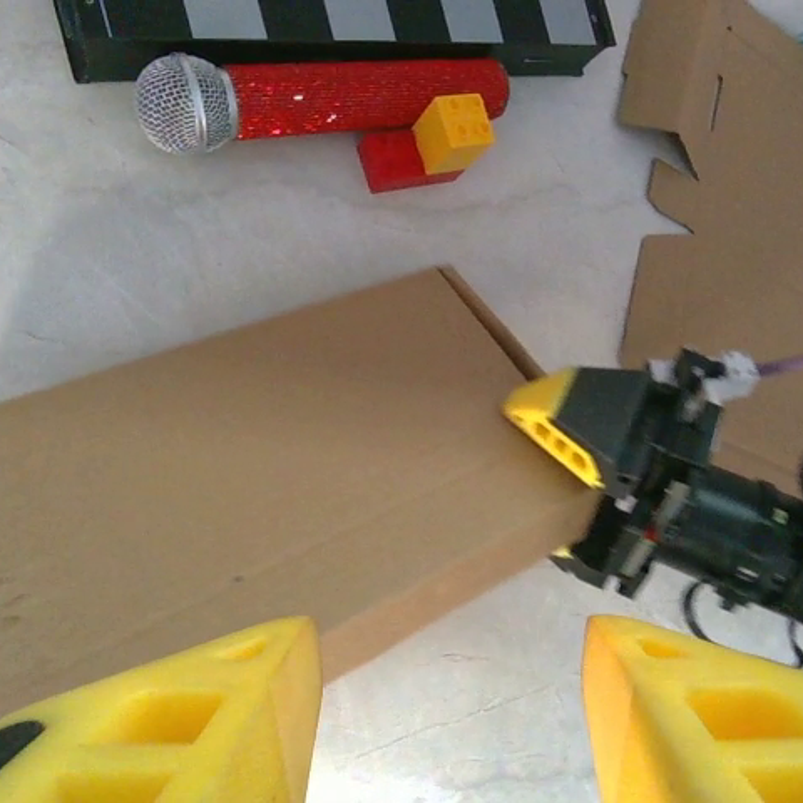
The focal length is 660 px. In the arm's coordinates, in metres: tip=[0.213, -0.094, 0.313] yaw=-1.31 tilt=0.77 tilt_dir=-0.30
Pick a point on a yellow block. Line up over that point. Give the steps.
Yellow block: at (452, 126)
Going straight down, the gripper lands at: (229, 568)
Gap right in the image ~ 0.120 m
Gap up in the image ~ 0.246 m
Image right, in the arm's axes = (cos(yaw), sin(yaw)) = (cos(-1.31), sin(-1.31)) = (0.258, -0.966)
Image up, in the arm's axes = (-sin(yaw), cos(yaw)) = (0.966, 0.258)
Move = gap right * image right + gap up * image up = 0.120 * (0.258, -0.966) + 0.246 * (0.966, 0.258) = (0.269, -0.052) m
Goal = tip + move = (0.213, -0.094) + (0.269, -0.052) = (0.482, -0.146) m
Length of the move = sqrt(0.269**2 + (-0.052)**2) = 0.274 m
Already lined up (within 0.02 m)? 0.274 >= 0.02, so no
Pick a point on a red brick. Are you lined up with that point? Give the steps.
Red brick: at (398, 164)
Going straight down, the gripper lands at: (229, 568)
Gap right in the image ~ 0.103 m
Gap up in the image ~ 0.238 m
Image right, in the arm's axes = (cos(yaw), sin(yaw)) = (cos(-1.31), sin(-1.31)) = (0.258, -0.966)
Image up, in the arm's axes = (-sin(yaw), cos(yaw)) = (0.966, 0.258)
Move = gap right * image right + gap up * image up = 0.103 * (0.258, -0.966) + 0.238 * (0.966, 0.258) = (0.256, -0.038) m
Goal = tip + move = (0.213, -0.094) + (0.256, -0.038) = (0.469, -0.132) m
Length of the move = sqrt(0.256**2 + (-0.038)**2) = 0.259 m
Lined up (within 0.02 m)? 0.259 >= 0.02, so no
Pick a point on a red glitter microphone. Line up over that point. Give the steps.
Red glitter microphone: at (357, 97)
Going straight down, the gripper lands at: (229, 568)
Gap right in the image ~ 0.068 m
Gap up in the image ~ 0.262 m
Image right, in the arm's axes = (cos(yaw), sin(yaw)) = (cos(-1.31), sin(-1.31)) = (0.258, -0.966)
Image up, in the arm's axes = (-sin(yaw), cos(yaw)) = (0.966, 0.258)
Move = gap right * image right + gap up * image up = 0.068 * (0.258, -0.966) + 0.262 * (0.966, 0.258) = (0.271, 0.002) m
Goal = tip + move = (0.213, -0.094) + (0.271, 0.002) = (0.484, -0.092) m
Length of the move = sqrt(0.271**2 + 0.002**2) = 0.271 m
Already lined up (within 0.02 m)? 0.271 >= 0.02, so no
